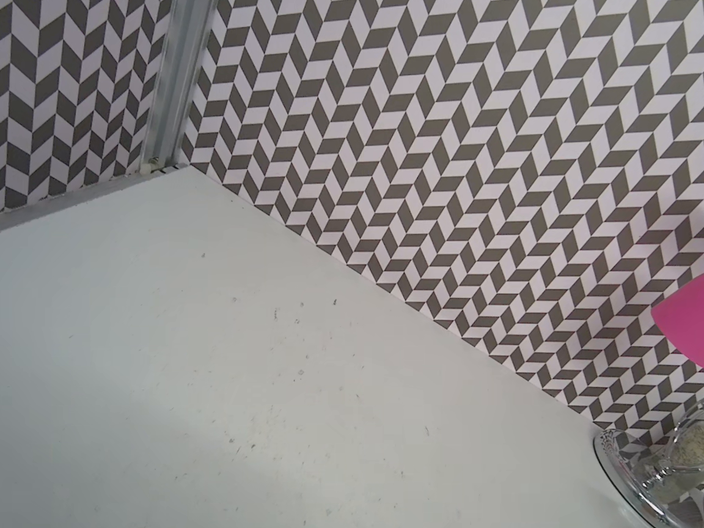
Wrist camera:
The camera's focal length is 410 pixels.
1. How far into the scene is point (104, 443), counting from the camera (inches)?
8.7 in
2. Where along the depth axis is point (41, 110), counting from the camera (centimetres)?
40.0 cm
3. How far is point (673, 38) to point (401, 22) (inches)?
11.0 in
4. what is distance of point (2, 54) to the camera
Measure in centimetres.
34.6 cm
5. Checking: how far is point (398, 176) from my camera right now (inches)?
21.8 in
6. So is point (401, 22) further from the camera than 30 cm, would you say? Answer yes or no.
yes
